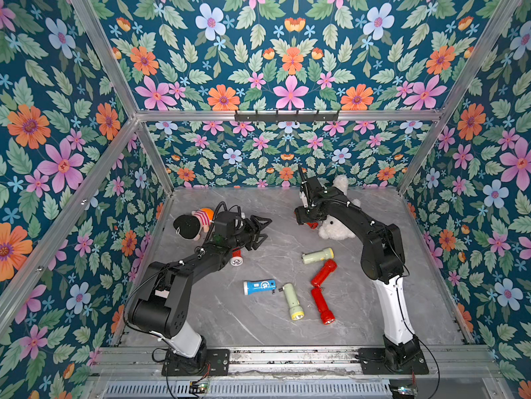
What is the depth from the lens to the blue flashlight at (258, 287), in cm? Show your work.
True size: about 12.0 cm
Edge pixels: (242, 287), (275, 287)
Size in pixels = 275 - 242 = 33 px
Focal length: about 240 px
Distance = focal length * true size / size in pixels = 240 * 12.0 / 33 = 87.3 cm
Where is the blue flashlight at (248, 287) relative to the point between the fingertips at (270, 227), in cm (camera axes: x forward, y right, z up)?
-2.7, -7.6, -20.9
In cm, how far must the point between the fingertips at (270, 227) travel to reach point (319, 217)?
19.5
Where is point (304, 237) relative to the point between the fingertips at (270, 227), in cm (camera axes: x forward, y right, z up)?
15.0, 14.3, -5.4
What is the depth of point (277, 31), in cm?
74.3
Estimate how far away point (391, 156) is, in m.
1.121
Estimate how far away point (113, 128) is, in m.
0.851
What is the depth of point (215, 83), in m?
0.864
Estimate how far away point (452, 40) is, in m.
0.770
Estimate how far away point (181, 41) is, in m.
0.760
